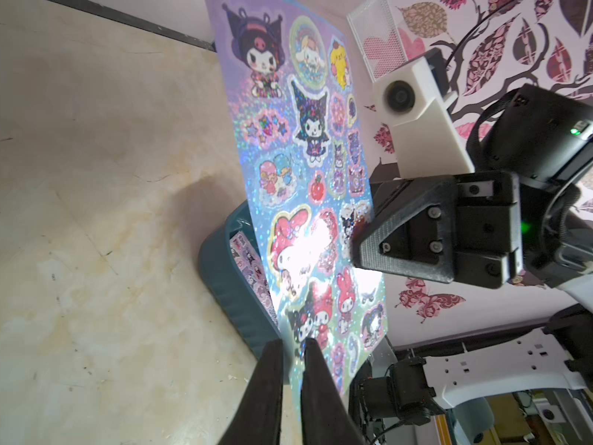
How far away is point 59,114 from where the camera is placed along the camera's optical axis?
0.742 ft

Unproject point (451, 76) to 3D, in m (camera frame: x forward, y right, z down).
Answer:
(0.557, 0.346, -0.305)

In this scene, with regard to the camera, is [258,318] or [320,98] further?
[258,318]

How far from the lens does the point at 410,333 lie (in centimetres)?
84.4

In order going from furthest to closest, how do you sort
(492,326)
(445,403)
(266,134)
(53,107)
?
1. (492,326)
2. (445,403)
3. (53,107)
4. (266,134)

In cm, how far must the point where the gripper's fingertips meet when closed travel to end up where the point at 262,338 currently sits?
22.4

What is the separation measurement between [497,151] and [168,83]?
0.433 meters

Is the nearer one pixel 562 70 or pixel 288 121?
pixel 288 121

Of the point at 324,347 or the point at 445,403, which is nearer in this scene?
the point at 324,347

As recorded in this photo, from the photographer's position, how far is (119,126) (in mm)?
277

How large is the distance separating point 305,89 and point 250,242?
0.317m

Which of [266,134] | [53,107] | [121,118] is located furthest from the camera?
[121,118]

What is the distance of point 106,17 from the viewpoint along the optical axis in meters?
0.332

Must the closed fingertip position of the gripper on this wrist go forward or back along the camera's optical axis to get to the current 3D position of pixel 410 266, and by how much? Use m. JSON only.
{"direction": "forward", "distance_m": 0.059}

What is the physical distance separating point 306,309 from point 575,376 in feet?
1.525

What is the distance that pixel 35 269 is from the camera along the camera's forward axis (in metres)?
0.176

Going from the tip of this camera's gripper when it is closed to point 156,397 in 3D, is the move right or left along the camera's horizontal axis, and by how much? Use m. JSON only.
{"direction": "left", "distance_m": 0.118}

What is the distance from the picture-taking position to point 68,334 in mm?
180

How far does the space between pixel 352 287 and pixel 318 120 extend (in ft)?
0.273

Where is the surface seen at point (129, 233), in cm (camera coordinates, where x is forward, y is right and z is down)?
(24.5, -16.8, 1.0)

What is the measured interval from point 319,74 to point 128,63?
0.345 m

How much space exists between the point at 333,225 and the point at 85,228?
0.222 m

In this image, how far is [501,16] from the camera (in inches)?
19.71

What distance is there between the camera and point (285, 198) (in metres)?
0.100

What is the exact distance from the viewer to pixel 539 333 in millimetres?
407

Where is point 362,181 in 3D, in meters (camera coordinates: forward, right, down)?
(0.143, 0.038, -0.022)

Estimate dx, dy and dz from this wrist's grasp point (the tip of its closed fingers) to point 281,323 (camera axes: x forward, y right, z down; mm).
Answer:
(-2, -3, -12)
